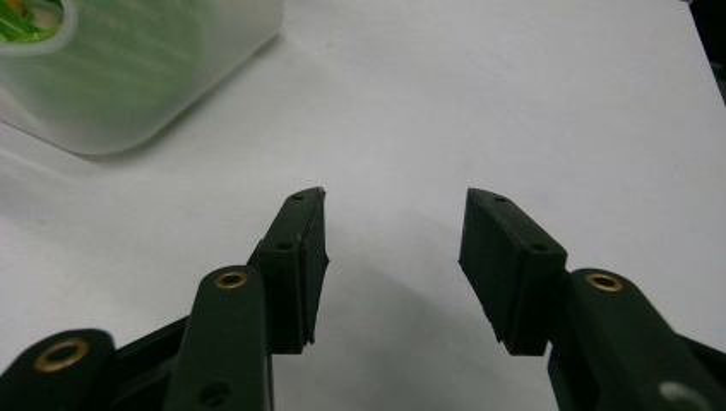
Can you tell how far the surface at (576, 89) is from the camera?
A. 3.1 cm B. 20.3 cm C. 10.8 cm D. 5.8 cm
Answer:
B
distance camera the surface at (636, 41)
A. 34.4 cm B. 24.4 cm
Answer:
B
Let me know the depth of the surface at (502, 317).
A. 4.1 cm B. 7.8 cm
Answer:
B
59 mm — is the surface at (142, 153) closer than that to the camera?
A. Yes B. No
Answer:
B
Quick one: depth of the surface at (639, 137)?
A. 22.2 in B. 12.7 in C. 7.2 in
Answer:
C
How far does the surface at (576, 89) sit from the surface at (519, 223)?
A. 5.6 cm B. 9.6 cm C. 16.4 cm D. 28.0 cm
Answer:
C
